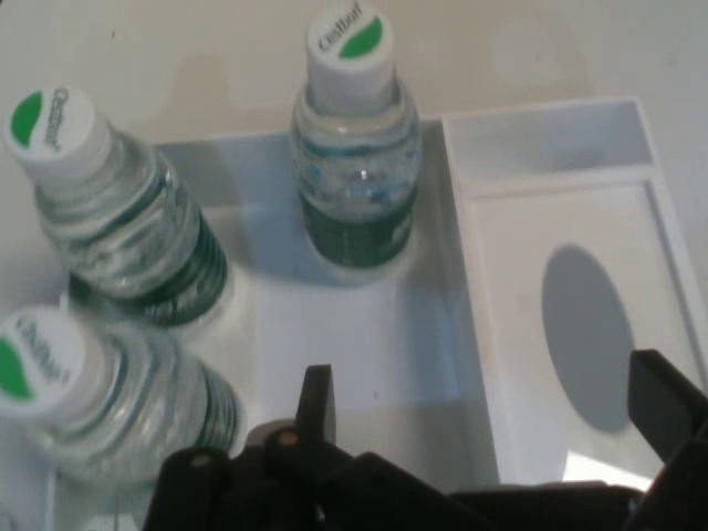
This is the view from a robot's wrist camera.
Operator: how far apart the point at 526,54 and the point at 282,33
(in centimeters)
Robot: distance from the point at 526,54 to the point at 282,33 is roughly 16.5 cm
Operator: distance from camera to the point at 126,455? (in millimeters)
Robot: The estimated depth of the point at 126,455 from the camera is 229 mm.
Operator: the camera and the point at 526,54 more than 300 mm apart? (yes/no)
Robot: Yes
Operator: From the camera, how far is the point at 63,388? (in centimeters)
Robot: Measured from the camera, the point at 63,388 is 18.8 cm away.
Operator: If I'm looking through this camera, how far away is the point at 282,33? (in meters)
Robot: The distance from the camera to the point at 282,33 is 0.459 m.
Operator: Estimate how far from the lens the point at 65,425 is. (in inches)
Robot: The estimated depth of the point at 65,425 from the camera is 7.9 in.
